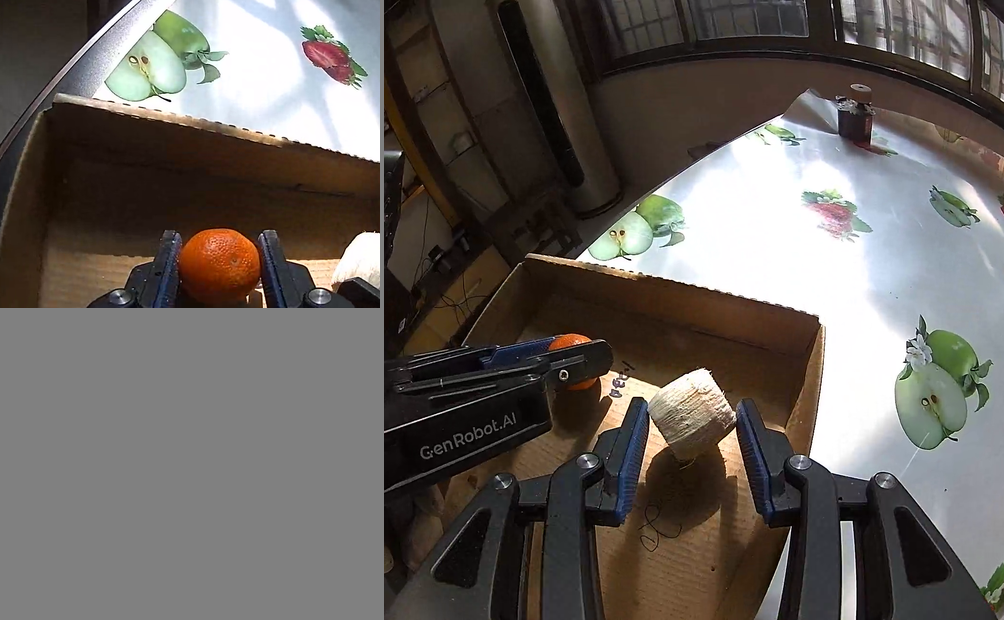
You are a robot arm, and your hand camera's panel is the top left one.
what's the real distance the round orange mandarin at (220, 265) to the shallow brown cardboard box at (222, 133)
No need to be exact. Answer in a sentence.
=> The distance separating the round orange mandarin at (220, 265) and the shallow brown cardboard box at (222, 133) is roughly 52 mm.
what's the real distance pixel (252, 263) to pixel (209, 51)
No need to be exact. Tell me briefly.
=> The distance separating pixel (252, 263) and pixel (209, 51) is roughly 159 mm.
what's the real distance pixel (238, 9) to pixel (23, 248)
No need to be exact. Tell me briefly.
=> The distance separating pixel (238, 9) and pixel (23, 248) is roughly 255 mm.
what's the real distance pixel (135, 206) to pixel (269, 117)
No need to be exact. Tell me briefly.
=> The distance separating pixel (135, 206) and pixel (269, 117) is roughly 112 mm.
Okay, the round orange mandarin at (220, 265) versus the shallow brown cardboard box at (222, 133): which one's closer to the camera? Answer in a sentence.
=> Comparing the round orange mandarin at (220, 265) and the shallow brown cardboard box at (222, 133), the smaller distance from the camera belongs to the round orange mandarin.
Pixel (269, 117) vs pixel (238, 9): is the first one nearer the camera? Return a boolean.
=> True
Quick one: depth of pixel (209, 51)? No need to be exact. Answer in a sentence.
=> In this image, the depth of pixel (209, 51) is roughly 211 mm.
